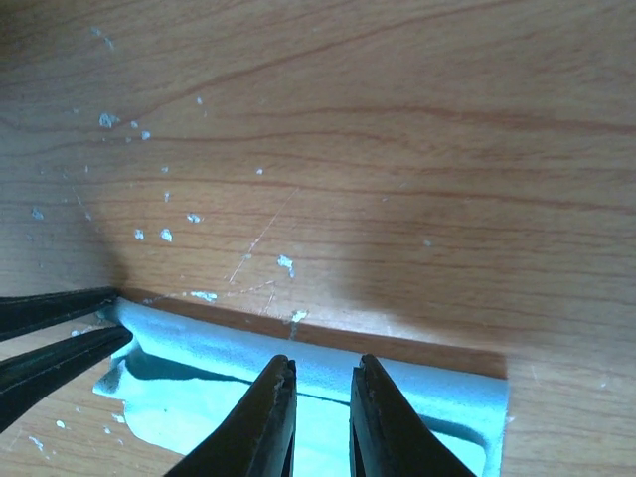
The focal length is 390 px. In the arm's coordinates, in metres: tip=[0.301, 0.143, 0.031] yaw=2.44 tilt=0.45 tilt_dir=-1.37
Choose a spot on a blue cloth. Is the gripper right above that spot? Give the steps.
Blue cloth: pixel (200, 348)
Where the gripper would land: (351, 329)
Gap right in the picture ~ -0.051 m
Gap up in the picture ~ -0.012 m
Picture right, in the arm's axes = (cos(yaw), sin(yaw)) = (cos(2.44), sin(2.44)) = (-0.764, 0.645)
Picture up, in the arm's axes = (-sin(yaw), cos(yaw)) = (-0.645, -0.764)
Move = gap right * picture right + gap up * picture up = -0.051 * (-0.764, 0.645) + (-0.012) * (-0.645, -0.764) = (0.047, -0.024) m
Goal = tip + move = (0.301, 0.143) + (0.047, -0.024) = (0.348, 0.119) m
Distance to move = sqrt(0.047**2 + (-0.024)**2) = 0.053 m
Lined up (within 0.02 m)? 0.053 >= 0.02, so no
